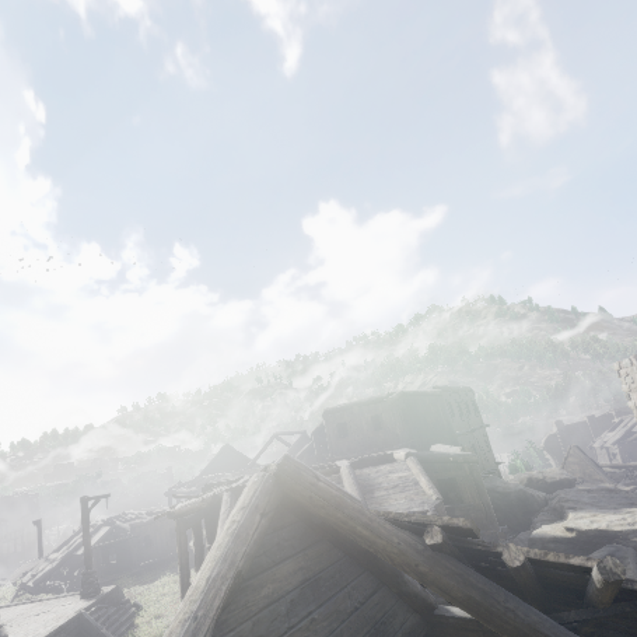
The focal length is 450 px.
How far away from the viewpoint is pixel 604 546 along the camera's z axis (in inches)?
657

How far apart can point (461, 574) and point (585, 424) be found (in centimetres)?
8396

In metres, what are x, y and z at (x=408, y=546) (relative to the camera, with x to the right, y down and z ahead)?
(1.01, 2.69, 5.23)

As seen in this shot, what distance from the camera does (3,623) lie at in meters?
18.0

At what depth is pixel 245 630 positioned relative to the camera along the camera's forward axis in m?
4.46

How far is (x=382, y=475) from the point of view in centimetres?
1630

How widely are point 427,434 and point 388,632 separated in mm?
21566

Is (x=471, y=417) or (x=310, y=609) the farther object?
(x=471, y=417)

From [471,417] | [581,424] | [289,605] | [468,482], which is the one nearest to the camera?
[289,605]

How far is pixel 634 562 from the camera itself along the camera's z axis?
16.1 metres

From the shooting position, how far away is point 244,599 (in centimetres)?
458

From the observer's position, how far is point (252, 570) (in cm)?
483

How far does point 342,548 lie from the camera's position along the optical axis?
6430 mm

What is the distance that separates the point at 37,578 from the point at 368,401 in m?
27.8

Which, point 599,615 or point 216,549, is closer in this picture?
point 216,549

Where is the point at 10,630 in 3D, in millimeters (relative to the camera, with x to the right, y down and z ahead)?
(-13128, 13396, 17196)

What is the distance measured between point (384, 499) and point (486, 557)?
9882 mm

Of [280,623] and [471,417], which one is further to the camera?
[471,417]

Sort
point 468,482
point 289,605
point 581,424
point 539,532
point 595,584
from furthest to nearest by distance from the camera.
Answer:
1. point 581,424
2. point 539,532
3. point 468,482
4. point 289,605
5. point 595,584

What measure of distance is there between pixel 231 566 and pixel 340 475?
1284cm

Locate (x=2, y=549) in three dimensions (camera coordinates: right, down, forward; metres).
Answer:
(-49.47, 36.43, 63.48)

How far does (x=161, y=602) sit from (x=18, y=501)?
213 feet

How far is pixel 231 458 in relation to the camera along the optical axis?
5255 centimetres
